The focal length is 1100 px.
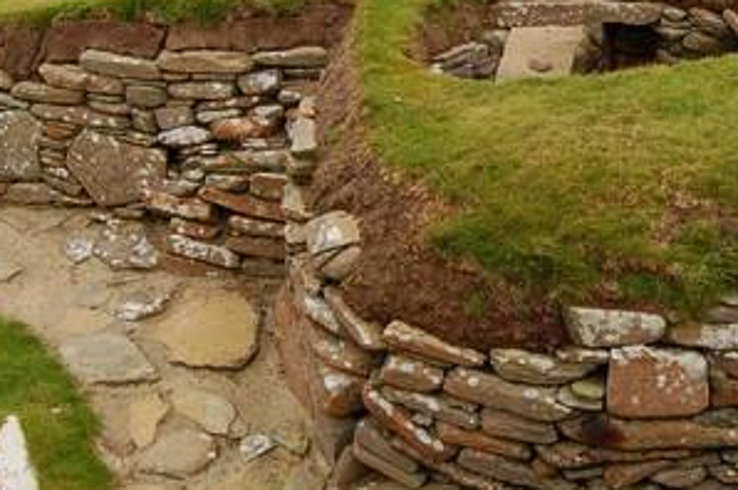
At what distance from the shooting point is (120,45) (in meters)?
12.3

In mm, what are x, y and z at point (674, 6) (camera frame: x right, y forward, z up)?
(3683, 12862, 2872)

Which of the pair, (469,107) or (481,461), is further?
(469,107)

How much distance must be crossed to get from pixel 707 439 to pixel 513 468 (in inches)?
54.4

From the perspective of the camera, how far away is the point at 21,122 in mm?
13000

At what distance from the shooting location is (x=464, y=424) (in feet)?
26.4

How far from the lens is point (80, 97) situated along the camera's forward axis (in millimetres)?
12607

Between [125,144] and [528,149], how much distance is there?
17.7 feet

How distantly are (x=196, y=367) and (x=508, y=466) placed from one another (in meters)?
3.69

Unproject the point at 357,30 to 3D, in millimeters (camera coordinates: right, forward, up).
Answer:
(-118, 11434, 2231)

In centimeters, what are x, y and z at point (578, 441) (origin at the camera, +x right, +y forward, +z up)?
(147, 778, -137)

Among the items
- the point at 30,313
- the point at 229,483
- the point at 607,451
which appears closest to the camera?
the point at 607,451

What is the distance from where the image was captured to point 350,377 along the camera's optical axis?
28.2 feet

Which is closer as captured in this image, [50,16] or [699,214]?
[699,214]

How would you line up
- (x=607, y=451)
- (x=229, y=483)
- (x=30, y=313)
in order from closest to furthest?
(x=607, y=451) → (x=229, y=483) → (x=30, y=313)

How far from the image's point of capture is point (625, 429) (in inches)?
301

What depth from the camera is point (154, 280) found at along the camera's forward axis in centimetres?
1198

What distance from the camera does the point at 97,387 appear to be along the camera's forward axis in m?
10.4

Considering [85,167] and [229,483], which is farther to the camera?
[85,167]

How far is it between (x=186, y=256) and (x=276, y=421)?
9.14ft

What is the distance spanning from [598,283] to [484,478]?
169 centimetres

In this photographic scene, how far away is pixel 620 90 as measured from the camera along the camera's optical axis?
9685 mm

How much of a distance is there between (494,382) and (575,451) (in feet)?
2.46
